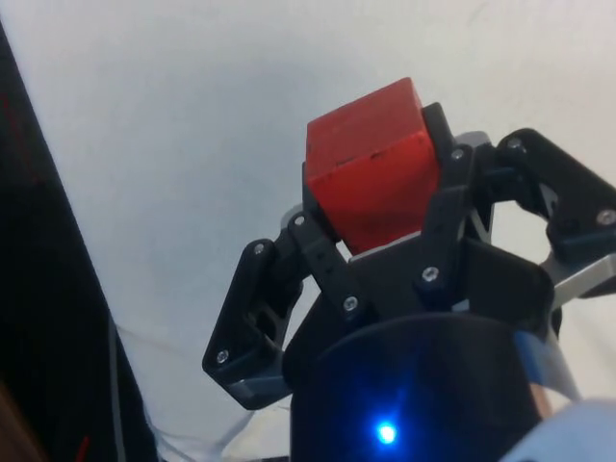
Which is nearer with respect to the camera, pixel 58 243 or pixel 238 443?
pixel 238 443

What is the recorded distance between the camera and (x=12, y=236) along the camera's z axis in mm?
1066

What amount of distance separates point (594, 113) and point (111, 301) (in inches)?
17.22

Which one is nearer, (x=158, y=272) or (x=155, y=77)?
(x=155, y=77)

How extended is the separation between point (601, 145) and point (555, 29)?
9.4 cm

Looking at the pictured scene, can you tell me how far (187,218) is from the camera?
1.583 ft

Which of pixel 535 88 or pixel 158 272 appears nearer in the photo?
pixel 535 88

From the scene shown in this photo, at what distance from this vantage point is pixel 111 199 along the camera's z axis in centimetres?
47.7

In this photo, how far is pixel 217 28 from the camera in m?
0.374

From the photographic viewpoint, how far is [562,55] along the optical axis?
36.5cm

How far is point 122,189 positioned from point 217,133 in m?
0.099

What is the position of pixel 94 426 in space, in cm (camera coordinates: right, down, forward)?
(-35.8, 30.9, 98.3)

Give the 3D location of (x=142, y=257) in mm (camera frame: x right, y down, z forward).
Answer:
(-147, 14, 517)

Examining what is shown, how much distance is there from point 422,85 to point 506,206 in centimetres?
12.1

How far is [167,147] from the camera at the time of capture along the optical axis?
0.438 meters

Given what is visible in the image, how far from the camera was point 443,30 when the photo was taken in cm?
36.2

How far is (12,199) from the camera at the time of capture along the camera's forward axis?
1080mm
